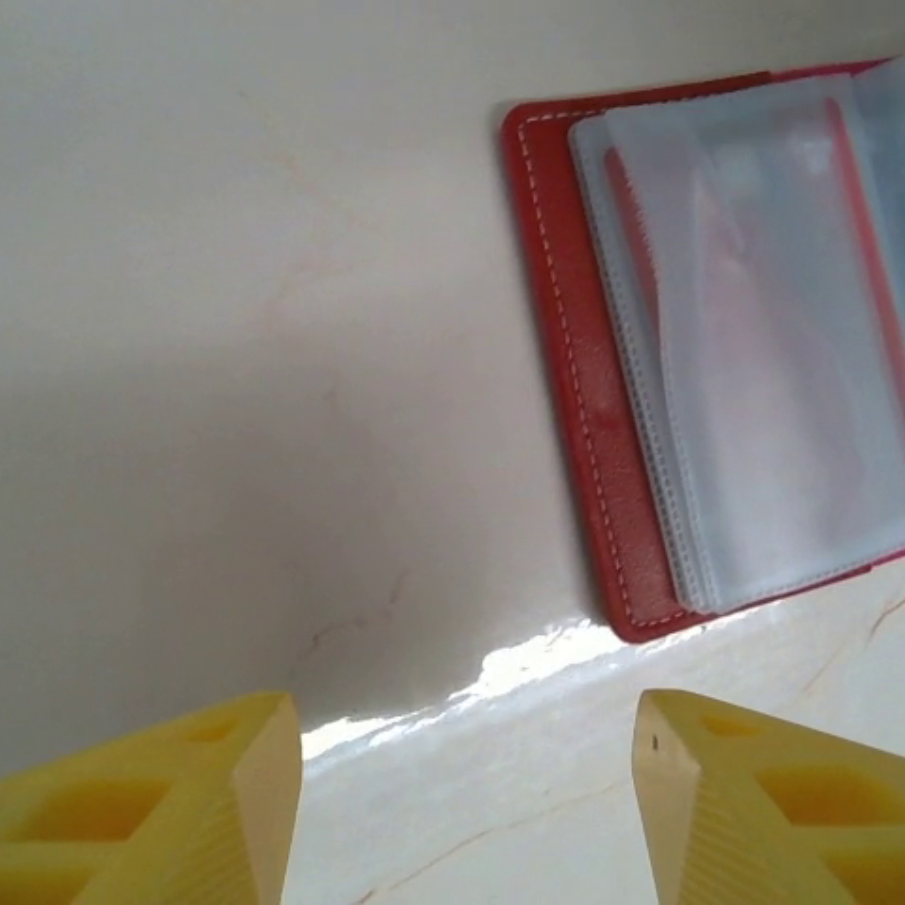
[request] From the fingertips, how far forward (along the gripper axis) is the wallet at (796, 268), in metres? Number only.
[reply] 0.081
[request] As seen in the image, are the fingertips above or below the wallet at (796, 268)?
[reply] below
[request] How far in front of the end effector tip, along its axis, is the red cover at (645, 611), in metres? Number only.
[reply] 0.049
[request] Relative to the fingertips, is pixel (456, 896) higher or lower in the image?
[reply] lower
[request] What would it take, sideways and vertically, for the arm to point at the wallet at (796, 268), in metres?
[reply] right 0.066; up 0.041
